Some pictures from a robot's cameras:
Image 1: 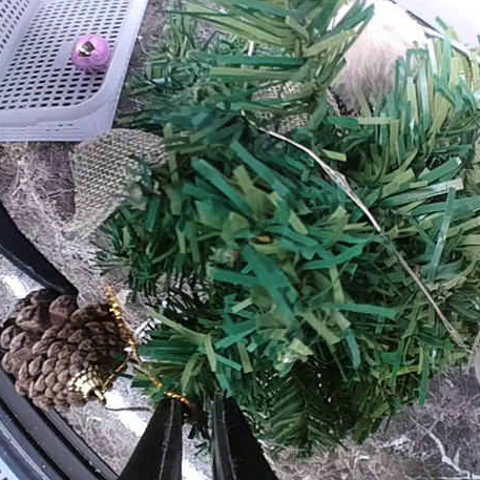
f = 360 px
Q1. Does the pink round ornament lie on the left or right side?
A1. left

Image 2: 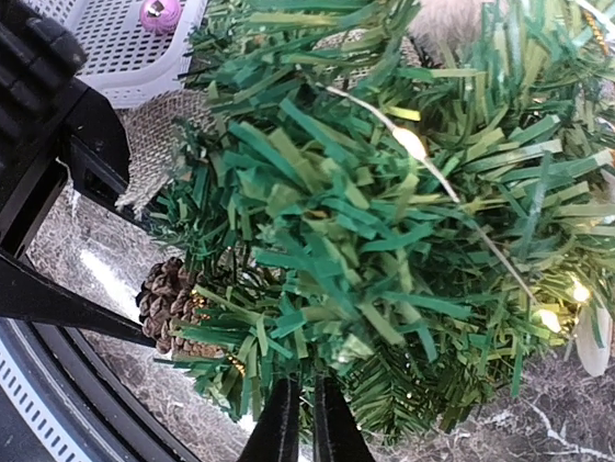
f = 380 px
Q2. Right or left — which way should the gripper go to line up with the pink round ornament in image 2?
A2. left

